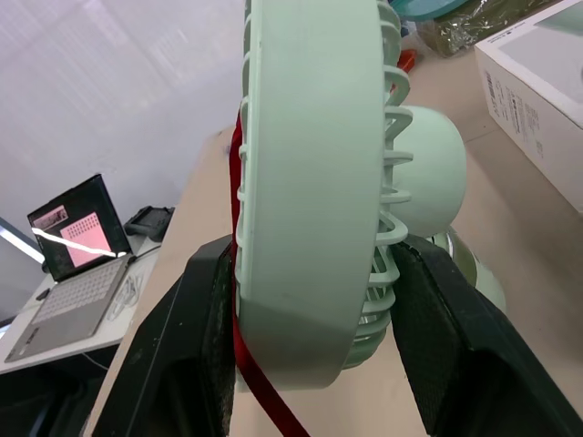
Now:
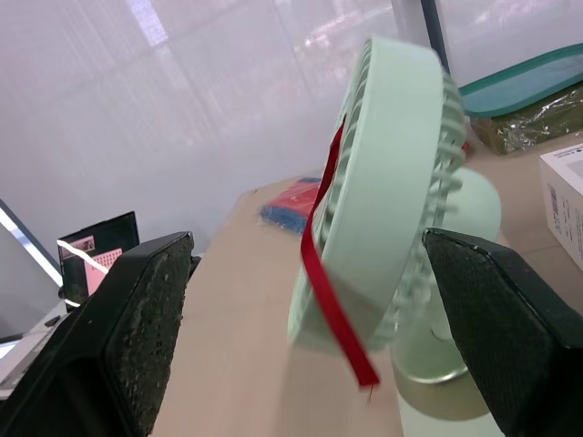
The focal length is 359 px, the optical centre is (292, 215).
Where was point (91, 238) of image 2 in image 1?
[62, 207]
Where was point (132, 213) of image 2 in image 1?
[98, 175]
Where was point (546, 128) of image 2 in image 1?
[486, 23]
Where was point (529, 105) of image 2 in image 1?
[468, 0]
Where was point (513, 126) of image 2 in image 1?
[455, 24]
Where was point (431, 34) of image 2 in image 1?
out of view
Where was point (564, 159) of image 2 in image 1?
[496, 43]
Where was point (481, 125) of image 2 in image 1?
[426, 29]
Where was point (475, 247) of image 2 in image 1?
on the gripper
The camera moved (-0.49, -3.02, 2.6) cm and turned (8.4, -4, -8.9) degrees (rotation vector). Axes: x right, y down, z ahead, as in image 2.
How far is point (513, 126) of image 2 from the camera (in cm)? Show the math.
Match in image 1: (455, 24)
Lens distortion: small
Without the rotation = (455, 24) rotated by (-8.4, 4, 8.9) degrees = (499, 109)
Shift in y = 109 - 126 = -17 px
Pixels from centre = 109 - 215 = -106 px
Depth = (focal length * move down - pixels from centre * move ahead) / shift = (359 * (-3.02) - (-106) * 2.6) / (-17) = (-1084.18 - (-275.6)) / (-17) = -808.58 / (-17) = 47.6 cm
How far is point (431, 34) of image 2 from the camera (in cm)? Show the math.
Match in image 1: out of view, so can't triangulate
Depth by eye ~ 67.7 cm
